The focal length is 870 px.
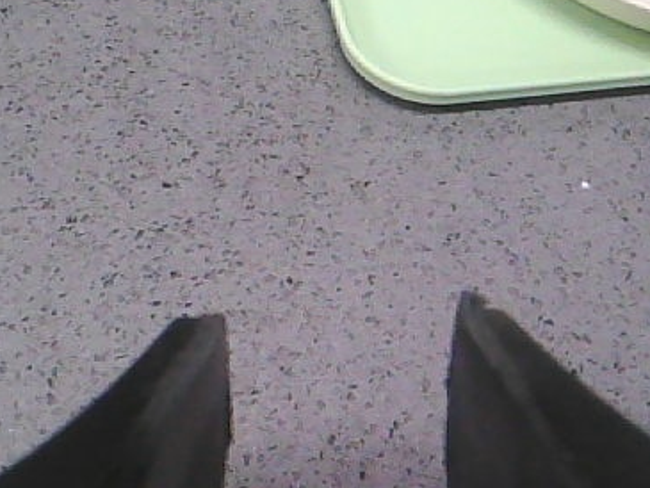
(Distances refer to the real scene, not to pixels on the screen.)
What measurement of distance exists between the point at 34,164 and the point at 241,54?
0.085 metres

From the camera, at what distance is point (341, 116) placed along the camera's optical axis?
0.312 meters

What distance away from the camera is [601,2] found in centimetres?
32.7

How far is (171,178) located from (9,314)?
6.6 centimetres

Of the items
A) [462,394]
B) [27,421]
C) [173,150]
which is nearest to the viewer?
[462,394]

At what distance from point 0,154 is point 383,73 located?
132mm

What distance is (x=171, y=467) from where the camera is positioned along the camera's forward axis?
3.65 inches

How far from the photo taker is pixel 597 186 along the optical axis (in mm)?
306

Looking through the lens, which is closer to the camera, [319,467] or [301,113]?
[319,467]

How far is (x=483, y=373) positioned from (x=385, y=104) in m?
0.222

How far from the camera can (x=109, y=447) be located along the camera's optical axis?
83 mm

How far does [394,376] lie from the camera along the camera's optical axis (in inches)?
10.30

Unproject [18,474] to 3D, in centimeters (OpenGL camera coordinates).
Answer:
(-2.7, -2.0, -7.9)

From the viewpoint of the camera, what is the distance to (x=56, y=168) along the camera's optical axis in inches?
11.36

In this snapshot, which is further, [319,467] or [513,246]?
[513,246]

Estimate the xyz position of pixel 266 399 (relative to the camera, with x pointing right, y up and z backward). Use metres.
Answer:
(-0.017, -0.044, -0.254)

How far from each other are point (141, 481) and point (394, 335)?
0.189 m

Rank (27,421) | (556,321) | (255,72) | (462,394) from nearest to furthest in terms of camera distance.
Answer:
(462,394) → (27,421) → (556,321) → (255,72)

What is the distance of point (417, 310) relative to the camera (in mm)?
274

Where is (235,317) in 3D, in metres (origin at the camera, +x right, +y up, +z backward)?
(-0.027, -0.022, -0.267)

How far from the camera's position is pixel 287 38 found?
1.082 feet

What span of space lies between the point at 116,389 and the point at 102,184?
0.201 m

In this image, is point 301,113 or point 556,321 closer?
point 556,321
